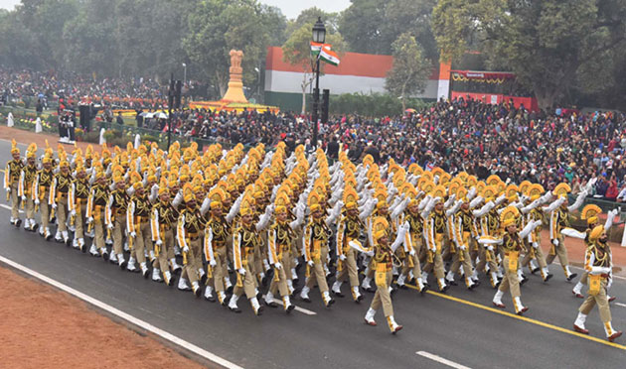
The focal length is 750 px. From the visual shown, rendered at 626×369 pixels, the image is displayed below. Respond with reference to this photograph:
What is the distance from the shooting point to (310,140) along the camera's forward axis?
3422 cm

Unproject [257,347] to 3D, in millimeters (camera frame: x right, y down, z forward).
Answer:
(-878, 2601, 11969)

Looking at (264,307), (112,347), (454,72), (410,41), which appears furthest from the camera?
(410,41)

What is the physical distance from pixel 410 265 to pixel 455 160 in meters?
12.8

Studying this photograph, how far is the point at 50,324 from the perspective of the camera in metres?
12.6

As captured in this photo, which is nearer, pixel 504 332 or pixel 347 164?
pixel 504 332

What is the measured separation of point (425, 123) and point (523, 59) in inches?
257

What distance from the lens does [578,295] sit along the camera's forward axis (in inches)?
624

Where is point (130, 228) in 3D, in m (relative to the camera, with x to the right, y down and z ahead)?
(-3.80, 0.92, 15.66)

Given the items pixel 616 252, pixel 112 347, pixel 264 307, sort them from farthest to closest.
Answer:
pixel 616 252
pixel 264 307
pixel 112 347

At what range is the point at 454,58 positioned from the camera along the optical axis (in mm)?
45281

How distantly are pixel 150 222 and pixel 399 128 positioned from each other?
1080 inches

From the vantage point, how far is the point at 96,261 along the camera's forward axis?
1709 cm

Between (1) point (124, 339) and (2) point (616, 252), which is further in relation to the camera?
(2) point (616, 252)

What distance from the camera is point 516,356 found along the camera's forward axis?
12078 millimetres

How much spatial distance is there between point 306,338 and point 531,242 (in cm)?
649

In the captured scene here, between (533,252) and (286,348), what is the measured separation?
742 centimetres

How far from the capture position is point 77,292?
1463cm

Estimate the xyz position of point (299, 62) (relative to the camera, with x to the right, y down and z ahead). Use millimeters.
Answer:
(-1217, -11046, 68250)

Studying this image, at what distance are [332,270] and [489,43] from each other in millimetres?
29887

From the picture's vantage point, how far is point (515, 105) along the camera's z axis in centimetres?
4728

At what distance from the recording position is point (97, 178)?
56.4 ft

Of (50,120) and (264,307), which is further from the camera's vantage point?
(50,120)
